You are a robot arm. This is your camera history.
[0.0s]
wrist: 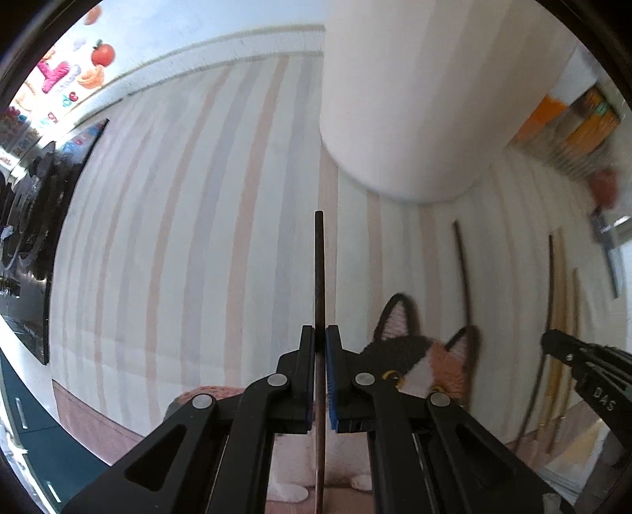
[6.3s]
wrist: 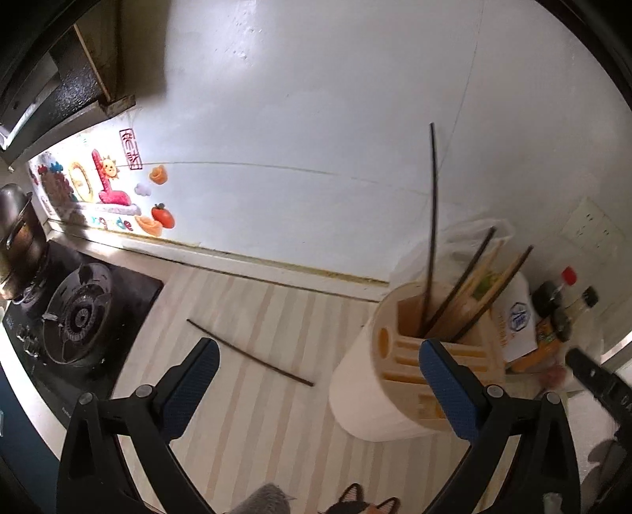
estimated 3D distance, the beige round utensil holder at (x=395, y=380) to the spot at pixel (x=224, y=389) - 270mm.
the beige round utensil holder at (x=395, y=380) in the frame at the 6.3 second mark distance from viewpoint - 151mm.
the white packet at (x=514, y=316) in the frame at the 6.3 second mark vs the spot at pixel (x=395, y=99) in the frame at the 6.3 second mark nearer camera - The spot at pixel (x=395, y=99) in the frame at the 6.3 second mark.
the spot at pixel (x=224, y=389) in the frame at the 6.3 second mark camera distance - 309mm.
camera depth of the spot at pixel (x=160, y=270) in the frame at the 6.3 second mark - 428mm.
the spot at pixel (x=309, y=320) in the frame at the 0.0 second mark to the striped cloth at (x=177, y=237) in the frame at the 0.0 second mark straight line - 127mm.
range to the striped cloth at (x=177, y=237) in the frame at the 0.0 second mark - 178mm.
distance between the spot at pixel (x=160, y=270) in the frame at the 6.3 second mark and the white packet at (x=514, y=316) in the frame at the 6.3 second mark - 616mm.
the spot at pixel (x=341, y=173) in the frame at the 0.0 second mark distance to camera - 188mm.
